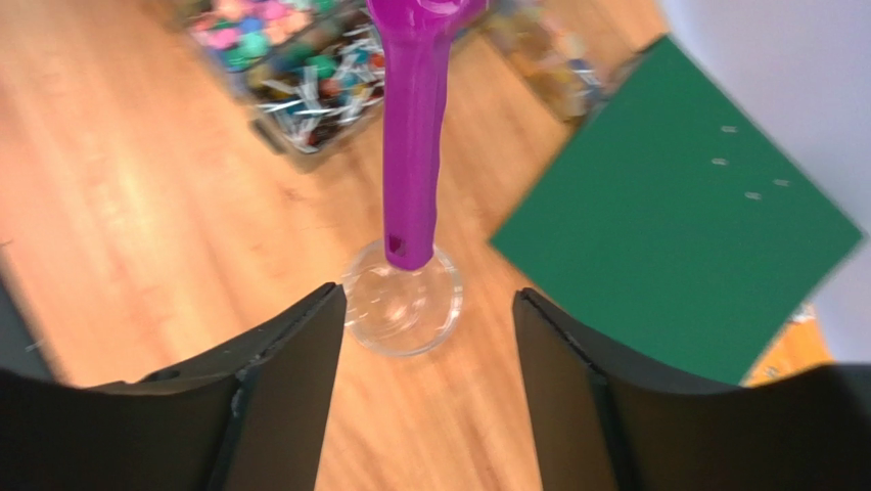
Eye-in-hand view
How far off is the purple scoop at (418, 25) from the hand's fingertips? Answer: It's 0.099 m.
